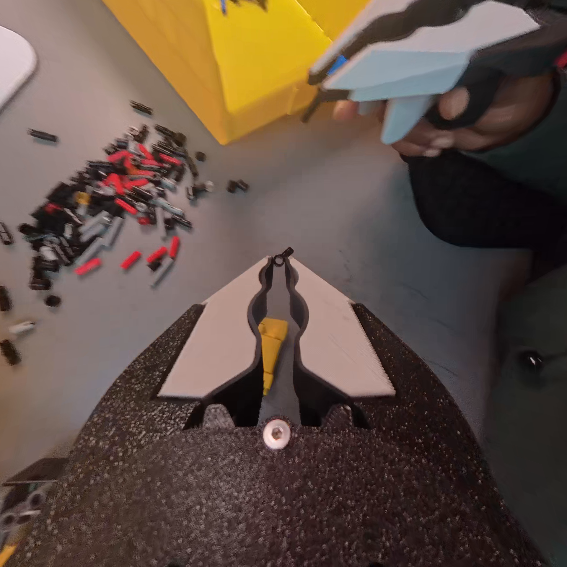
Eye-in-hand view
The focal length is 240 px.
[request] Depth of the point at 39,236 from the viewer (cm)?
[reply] approximately 16.2 centimetres
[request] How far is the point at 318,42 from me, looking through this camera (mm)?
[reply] approximately 260 millimetres
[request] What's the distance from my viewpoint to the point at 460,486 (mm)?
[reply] approximately 48 millimetres
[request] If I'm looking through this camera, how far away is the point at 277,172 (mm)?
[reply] approximately 217 millimetres
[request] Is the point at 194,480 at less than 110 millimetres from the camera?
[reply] yes
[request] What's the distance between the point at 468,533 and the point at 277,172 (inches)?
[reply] approximately 9.1 inches
